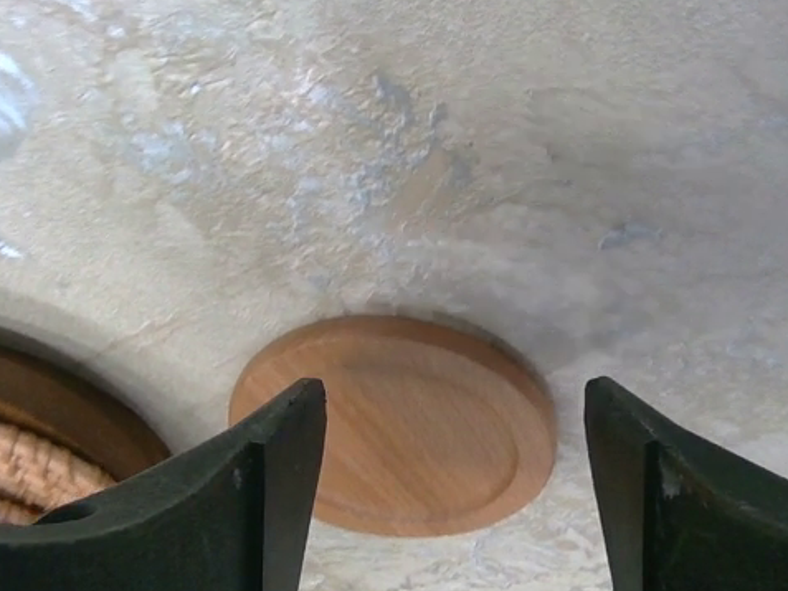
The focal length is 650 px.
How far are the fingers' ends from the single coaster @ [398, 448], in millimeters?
32 millimetres
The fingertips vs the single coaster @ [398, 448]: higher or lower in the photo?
higher
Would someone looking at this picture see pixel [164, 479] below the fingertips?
yes
